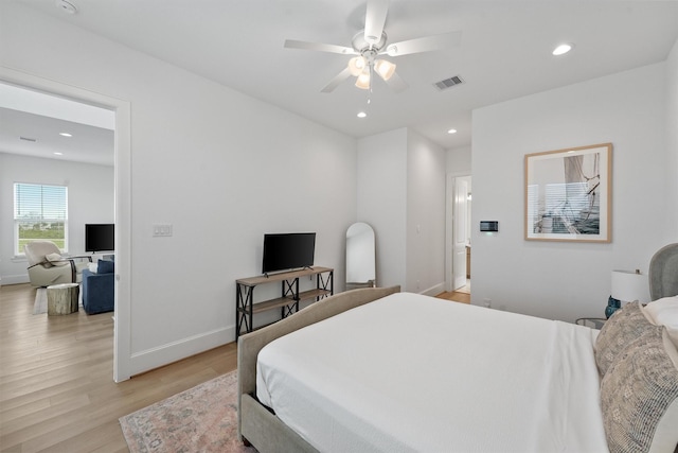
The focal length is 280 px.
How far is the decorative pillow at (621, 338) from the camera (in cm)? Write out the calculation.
Edge pixels: (642, 308), (594, 357)
True size ≈ 33.8 cm
Size in the image = √((642 − 594)² + (357 − 308)²) = 69 px
Distance = focal length × true size ÷ size in the image = 280 × 33.8 ÷ 69 = 137.2 cm
